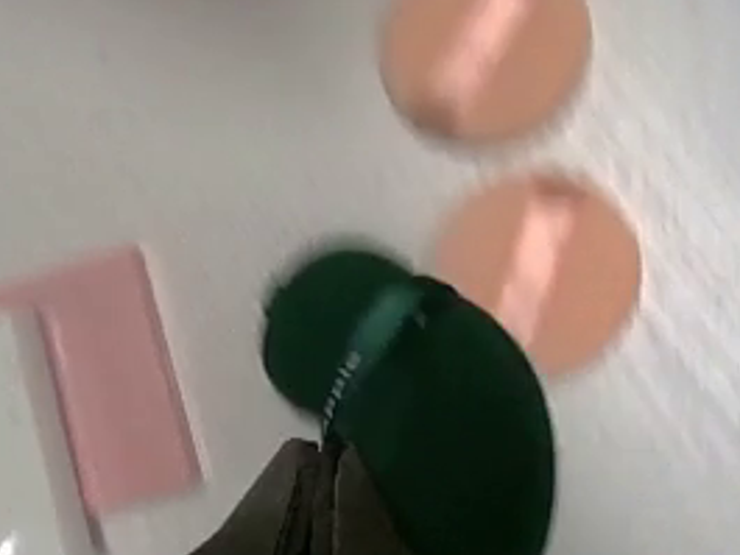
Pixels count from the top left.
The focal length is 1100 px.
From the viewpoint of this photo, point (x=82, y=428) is 320 mm away.
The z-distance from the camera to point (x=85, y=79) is 337 mm.
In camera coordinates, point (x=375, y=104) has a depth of 320 mm.
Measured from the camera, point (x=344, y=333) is 309 mm away.
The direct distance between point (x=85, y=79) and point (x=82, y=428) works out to 106 mm.
